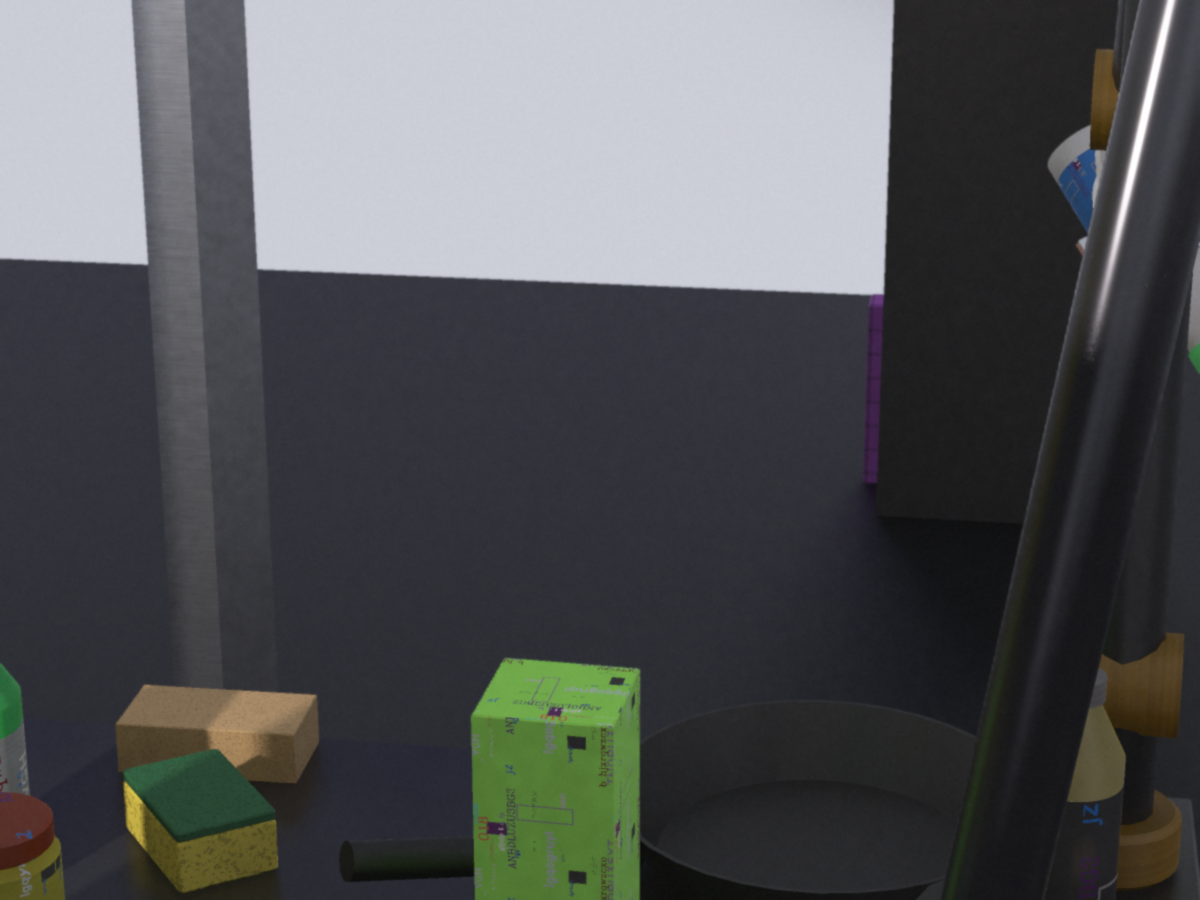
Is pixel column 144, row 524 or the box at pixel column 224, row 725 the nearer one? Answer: Pretty sure it's the box at pixel column 224, row 725.
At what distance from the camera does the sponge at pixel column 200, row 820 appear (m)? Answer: Its depth is about 1.48 m.
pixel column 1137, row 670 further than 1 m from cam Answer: Yes
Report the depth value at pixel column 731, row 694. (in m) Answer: Somewhere near 3.91 m.
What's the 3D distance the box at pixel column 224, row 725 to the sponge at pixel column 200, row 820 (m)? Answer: Straight line: 0.13 m.
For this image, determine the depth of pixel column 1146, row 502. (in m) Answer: Its depth is about 1.42 m.
